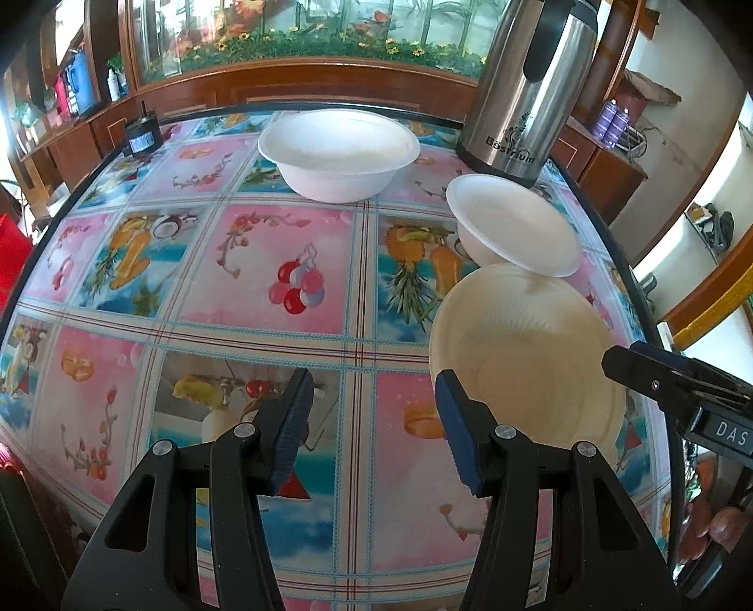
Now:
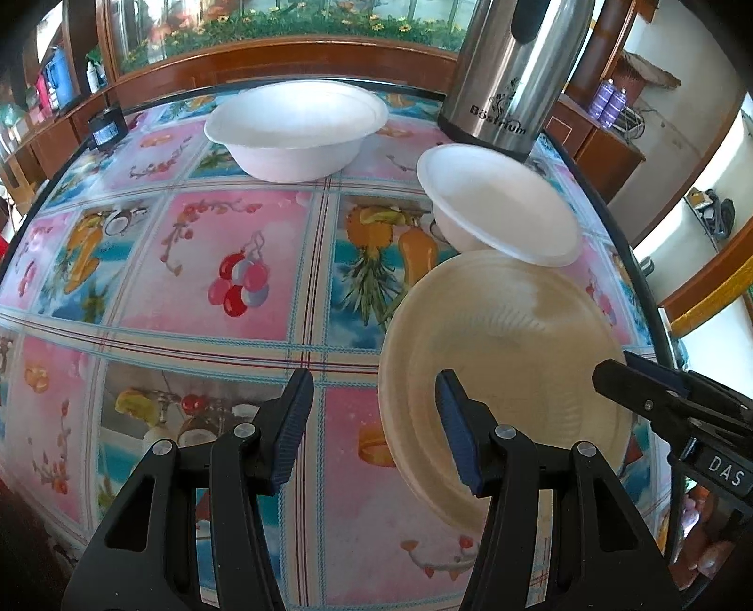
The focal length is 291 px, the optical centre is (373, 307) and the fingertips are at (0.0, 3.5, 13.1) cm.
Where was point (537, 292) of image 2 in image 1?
[547, 300]
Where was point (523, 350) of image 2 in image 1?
[537, 348]
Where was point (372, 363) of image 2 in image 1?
[414, 354]
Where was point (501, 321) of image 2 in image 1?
[519, 324]
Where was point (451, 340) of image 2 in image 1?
[478, 339]
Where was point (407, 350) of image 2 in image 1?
[443, 345]
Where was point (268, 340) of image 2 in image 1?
[327, 333]
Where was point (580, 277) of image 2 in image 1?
[581, 288]
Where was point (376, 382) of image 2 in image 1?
[417, 369]
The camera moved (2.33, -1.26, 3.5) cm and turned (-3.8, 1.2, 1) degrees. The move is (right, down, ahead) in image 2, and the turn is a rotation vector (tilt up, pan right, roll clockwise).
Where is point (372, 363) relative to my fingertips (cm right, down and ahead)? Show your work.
In image 1: (414, 354)
Lens distortion: small
Without the rotation = (414, 354) rotated by (3.8, -1.2, -1) degrees = (408, 334)
Shift in x = 408 - 372 = 36 px
Pixels from centre = 408 - 373 = 35 px
Depth = (focal length * move right - pixels from centre * move ahead) / shift = (291 * 2.33 - 35 * 3.5) / 36 = (678.03 - 122.5) / 36 = 555.53 / 36 = 15.4 cm
Right of the camera = (x - centre x) * depth / focal length = (372 - 373) * 15.4 / 291 = -0.1 cm
Down from the camera = (y - centre y) * depth / focal length = (363 - 307) * 15.4 / 291 = 3.0 cm
Offset = (right, down, depth) - fingertips = (-0.1, 3.0, 15.4) - (0.0, 3.5, 13.1) = (-0.1, -0.5, 2.3) cm
If I closed now, would that point be between the fingertips? no
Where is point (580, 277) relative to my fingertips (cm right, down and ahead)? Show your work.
In image 1: (581, 288)
Lens distortion: too large to triangulate
Estimated depth ≈ 21.3 cm
Right of the camera ≈ 18.8 cm
Down from the camera ≈ -2.7 cm
Offset = (right, down, depth) - fingertips = (18.8, -2.7, 21.3) - (0.0, 3.5, 13.1) = (18.8, -6.2, 8.2) cm
If I closed now, would that point be between the fingertips? no
